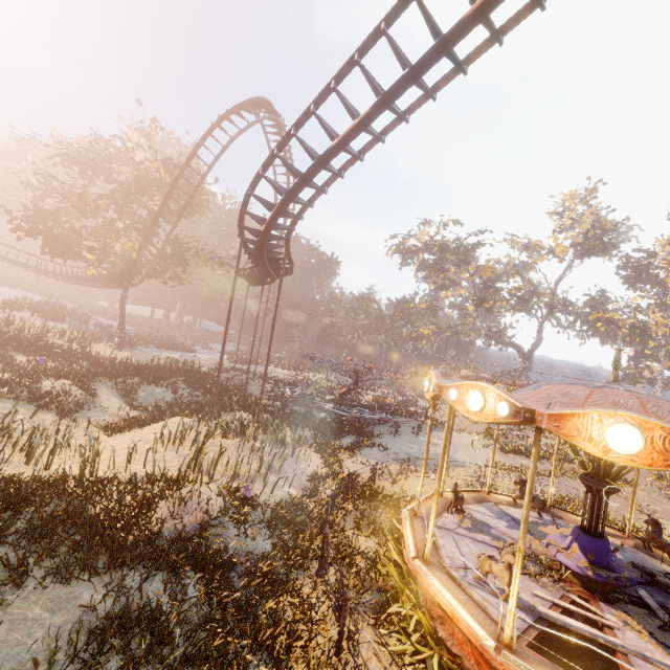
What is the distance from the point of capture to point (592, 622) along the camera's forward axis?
25.6ft

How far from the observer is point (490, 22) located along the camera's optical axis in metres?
7.52

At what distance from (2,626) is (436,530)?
8135 mm

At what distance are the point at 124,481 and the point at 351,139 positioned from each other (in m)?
11.8

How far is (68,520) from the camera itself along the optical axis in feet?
24.5

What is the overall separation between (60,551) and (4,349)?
20.4 metres

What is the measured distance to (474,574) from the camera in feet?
22.4

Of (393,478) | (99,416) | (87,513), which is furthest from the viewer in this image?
(99,416)

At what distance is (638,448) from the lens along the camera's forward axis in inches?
164

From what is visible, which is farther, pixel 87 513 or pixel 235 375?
pixel 235 375

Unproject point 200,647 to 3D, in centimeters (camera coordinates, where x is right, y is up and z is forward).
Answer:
(-207, -481, 516)

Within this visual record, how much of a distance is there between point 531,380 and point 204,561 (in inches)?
2213

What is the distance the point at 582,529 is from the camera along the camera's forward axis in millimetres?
7363

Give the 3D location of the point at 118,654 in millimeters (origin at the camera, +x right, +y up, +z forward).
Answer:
(-3153, -4665, 4887)

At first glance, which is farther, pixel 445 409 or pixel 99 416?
pixel 445 409

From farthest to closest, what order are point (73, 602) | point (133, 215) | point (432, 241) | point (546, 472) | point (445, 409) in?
1. point (432, 241)
2. point (445, 409)
3. point (133, 215)
4. point (546, 472)
5. point (73, 602)

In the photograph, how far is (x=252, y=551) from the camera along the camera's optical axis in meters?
8.20

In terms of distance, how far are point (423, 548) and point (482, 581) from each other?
4.00 ft

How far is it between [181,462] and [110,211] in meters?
62.3

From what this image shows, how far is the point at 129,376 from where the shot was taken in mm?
20344

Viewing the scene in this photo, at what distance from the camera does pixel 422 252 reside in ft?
172

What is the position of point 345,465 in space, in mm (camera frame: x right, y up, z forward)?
(505, -5988, 15391)

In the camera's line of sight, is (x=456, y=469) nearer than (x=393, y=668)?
No
